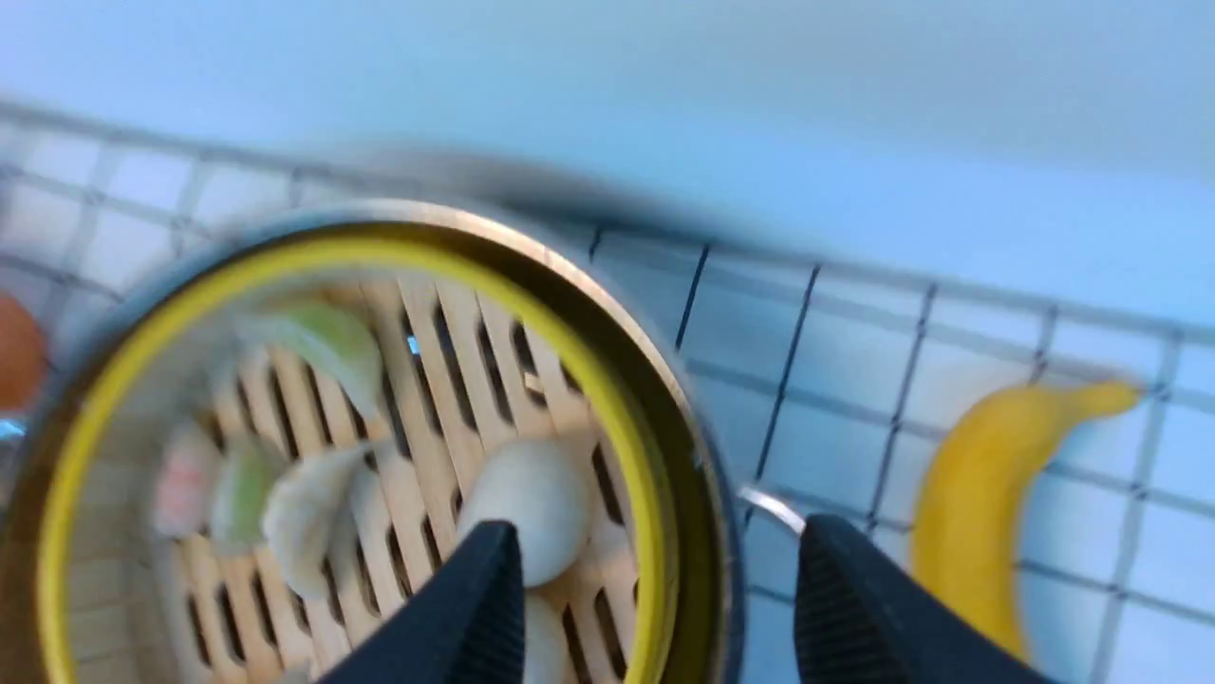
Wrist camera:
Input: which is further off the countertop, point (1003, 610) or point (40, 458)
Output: It's point (40, 458).
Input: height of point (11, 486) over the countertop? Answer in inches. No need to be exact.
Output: Its height is 4 inches.
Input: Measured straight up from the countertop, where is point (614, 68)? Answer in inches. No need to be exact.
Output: It's 4 inches up.
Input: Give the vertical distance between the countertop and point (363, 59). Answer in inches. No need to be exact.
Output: It's 3 inches up.
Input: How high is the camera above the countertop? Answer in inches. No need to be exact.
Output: The camera is at 14 inches.
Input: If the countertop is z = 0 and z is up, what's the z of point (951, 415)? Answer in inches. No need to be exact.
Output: Its height is 0 inches.
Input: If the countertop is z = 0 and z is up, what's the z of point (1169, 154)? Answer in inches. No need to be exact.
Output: It's 4 inches up.
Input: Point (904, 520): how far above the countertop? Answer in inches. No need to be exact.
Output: Its height is 0 inches.
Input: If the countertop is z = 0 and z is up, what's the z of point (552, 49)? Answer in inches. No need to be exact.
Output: Its height is 4 inches.
